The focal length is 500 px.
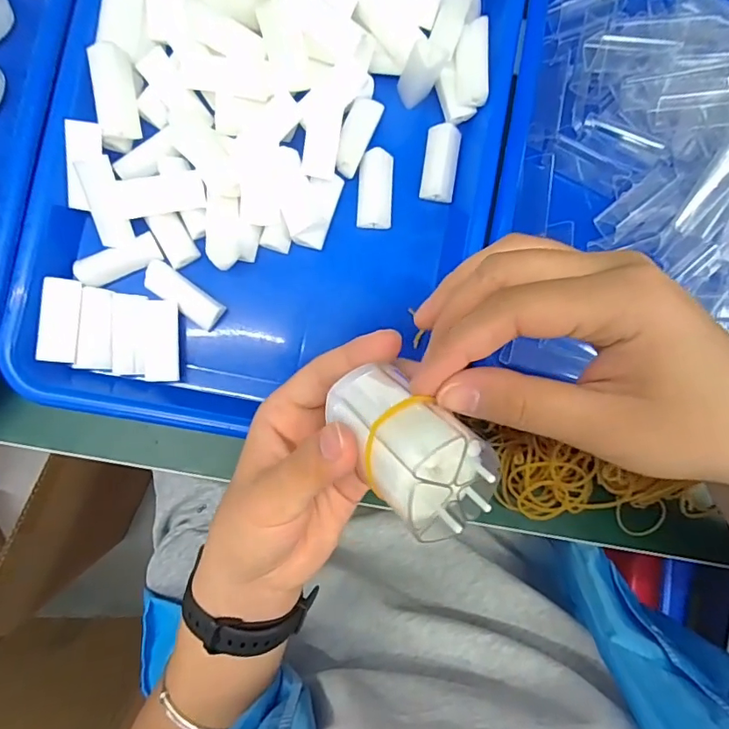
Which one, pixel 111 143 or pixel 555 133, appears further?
pixel 555 133

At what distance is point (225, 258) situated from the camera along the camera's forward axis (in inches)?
11.01

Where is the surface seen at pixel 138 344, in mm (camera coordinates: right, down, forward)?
(-128, -11, 282)

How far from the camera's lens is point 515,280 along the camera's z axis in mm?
177

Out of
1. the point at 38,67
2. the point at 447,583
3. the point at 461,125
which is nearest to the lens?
the point at 38,67

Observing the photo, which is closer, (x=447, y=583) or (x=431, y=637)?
(x=431, y=637)

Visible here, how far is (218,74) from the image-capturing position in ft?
0.920

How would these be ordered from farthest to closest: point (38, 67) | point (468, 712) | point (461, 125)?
1. point (461, 125)
2. point (38, 67)
3. point (468, 712)

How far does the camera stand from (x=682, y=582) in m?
0.605

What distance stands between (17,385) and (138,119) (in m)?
0.160

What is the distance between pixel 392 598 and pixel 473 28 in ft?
1.204

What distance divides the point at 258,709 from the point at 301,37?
35.5 cm

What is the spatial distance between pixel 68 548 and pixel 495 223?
662mm

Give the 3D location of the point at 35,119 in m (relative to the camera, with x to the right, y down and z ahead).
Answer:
(-0.175, -0.130, 0.266)

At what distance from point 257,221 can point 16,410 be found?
17.0 cm

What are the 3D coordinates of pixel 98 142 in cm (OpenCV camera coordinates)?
(-14.4, -12.1, 27.2)

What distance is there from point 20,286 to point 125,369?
6.7 cm

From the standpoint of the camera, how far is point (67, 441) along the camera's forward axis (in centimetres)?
29.2

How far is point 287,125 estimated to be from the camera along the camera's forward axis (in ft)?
0.912

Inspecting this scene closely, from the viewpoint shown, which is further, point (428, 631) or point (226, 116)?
point (428, 631)

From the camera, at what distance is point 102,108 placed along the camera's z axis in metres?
0.273

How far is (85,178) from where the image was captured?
0.884 ft

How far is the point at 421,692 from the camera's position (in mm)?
257
